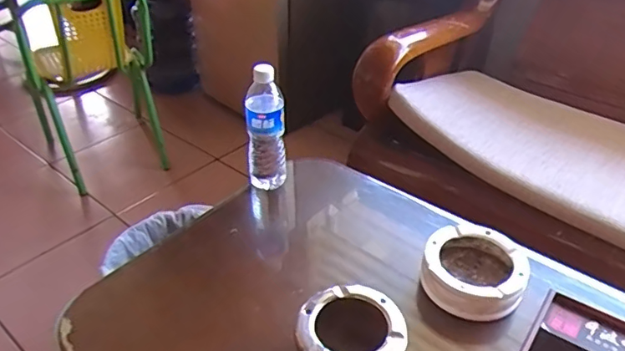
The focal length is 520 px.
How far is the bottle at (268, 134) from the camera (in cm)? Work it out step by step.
Edge pixels: (262, 62), (267, 190)
True size ≈ 22.5 cm
Size in the image = √((267 − 262)² + (190 − 62)²) = 128 px
Distance from the camera = focal length × true size / size in the image = 520 × 22.5 / 128 = 91.4 cm
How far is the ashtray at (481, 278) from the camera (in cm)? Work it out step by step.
Edge pixels: (419, 273), (530, 272)
True size ≈ 15.9 cm
Size in the image = √((530 − 419)² + (273 − 272)²) = 111 px
Distance from the camera = focal length × true size / size in the image = 520 × 15.9 / 111 = 74.5 cm
